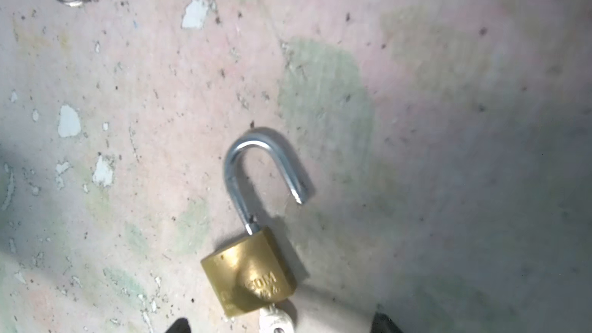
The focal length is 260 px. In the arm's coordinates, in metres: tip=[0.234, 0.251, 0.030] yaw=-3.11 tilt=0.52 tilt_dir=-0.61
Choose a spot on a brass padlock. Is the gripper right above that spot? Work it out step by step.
Brass padlock: at (250, 279)
Spot straight below the gripper: (292, 303)
Error right in the image ≈ -0.015 m
Error up in the image ≈ 0.010 m
Image right, in the arm's axes = (cos(yaw), sin(yaw)) = (cos(-3.11), sin(-3.11)) = (-1.000, -0.032)
Image up, in the arm's axes = (-sin(yaw), cos(yaw)) = (0.032, -1.000)
Move = error right · image right + error up · image up = -0.015 · (-1.000, -0.032) + 0.010 · (0.032, -1.000) = (0.015, -0.010) m
New position = tip + move = (0.234, 0.251) + (0.015, -0.010) = (0.249, 0.241) m
Length of the move = √(0.015² + (-0.010)²) = 0.018 m
Lined up (within 0.02 m)? 0.018 < 0.02, so yes
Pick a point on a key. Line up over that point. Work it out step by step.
Key: at (273, 324)
Spot straight below the gripper: (292, 303)
Error right in the image ≈ -0.008 m
Error up in the image ≈ -0.013 m
Image right, in the arm's axes = (cos(yaw), sin(yaw)) = (cos(-3.11), sin(-3.11)) = (-1.000, -0.032)
Image up, in the arm's axes = (-sin(yaw), cos(yaw)) = (0.032, -1.000)
Move = error right · image right + error up · image up = -0.008 · (-1.000, -0.032) + (-0.013) · (0.032, -1.000) = (0.008, 0.013) m
New position = tip + move = (0.234, 0.251) + (0.008, 0.013) = (0.242, 0.264) m
Length of the move = √(0.008² + 0.013²) = 0.015 m
Already lined up (within 0.02 m)? 0.015 < 0.02, so yes
